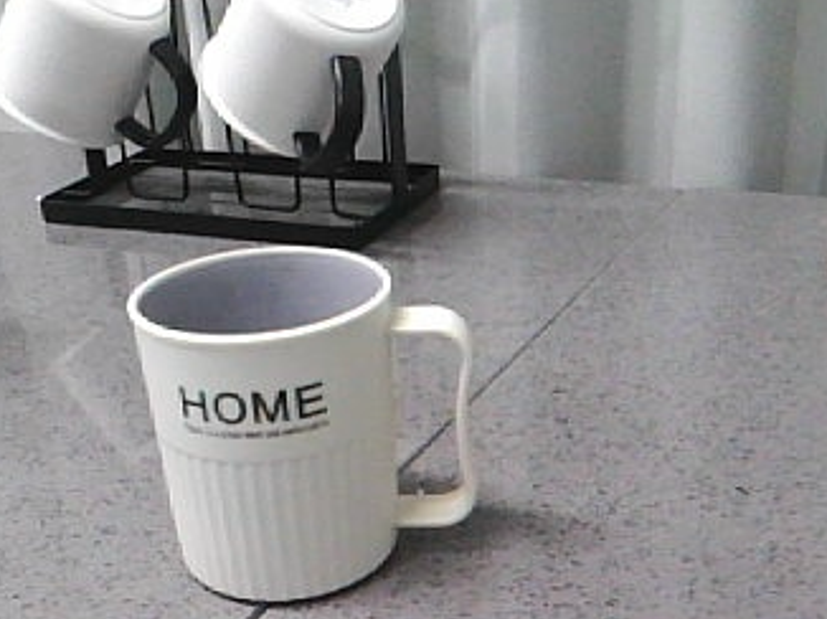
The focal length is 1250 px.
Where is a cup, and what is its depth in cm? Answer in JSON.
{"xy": [265, 346], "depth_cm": 35.9}
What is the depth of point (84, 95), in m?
0.703
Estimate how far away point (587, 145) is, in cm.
81.2
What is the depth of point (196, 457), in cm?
38.4
